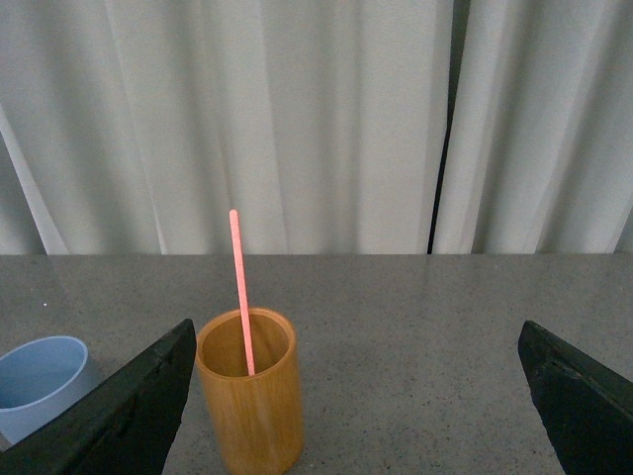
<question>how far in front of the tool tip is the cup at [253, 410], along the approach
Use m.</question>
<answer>In the gripper's forward direction, the gap from the tips to the cup at [253, 410] measures 0.110 m.</answer>
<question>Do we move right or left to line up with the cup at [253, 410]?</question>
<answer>Compared with the jaws, the cup at [253, 410] is off to the left.</answer>
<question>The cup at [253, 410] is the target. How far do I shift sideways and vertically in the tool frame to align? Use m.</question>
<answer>In the end effector's frame, pointing the fingers straight at the cup at [253, 410] calls for a shift of 0.054 m left and 0.179 m down.</answer>
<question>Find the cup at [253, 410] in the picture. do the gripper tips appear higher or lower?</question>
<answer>In the picture, the gripper tips appear higher than the cup at [253, 410].</answer>
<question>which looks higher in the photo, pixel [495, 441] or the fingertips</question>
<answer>The fingertips are higher in the photo.</answer>
